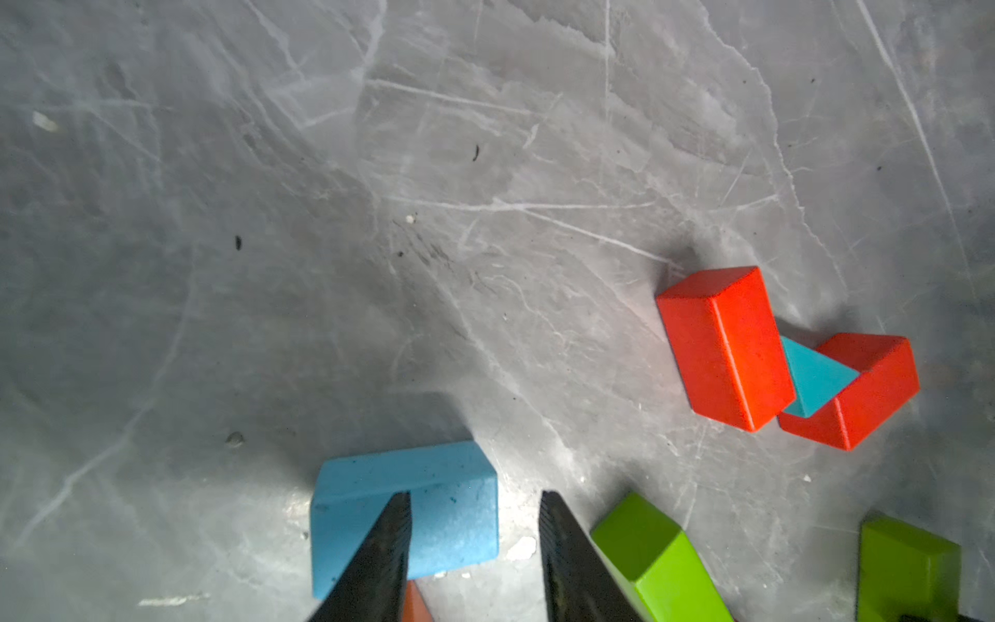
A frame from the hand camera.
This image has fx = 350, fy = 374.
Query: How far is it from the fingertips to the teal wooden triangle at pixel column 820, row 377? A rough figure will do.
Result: 16 cm.
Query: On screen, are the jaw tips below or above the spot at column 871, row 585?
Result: Above.
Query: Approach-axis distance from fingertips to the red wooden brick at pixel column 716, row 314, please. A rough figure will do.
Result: 6 cm.
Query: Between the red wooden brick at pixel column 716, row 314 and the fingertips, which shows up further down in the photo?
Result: The fingertips.
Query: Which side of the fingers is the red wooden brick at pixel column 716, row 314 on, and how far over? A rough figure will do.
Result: Right by 9 cm.
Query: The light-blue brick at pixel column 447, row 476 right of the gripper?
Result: No.
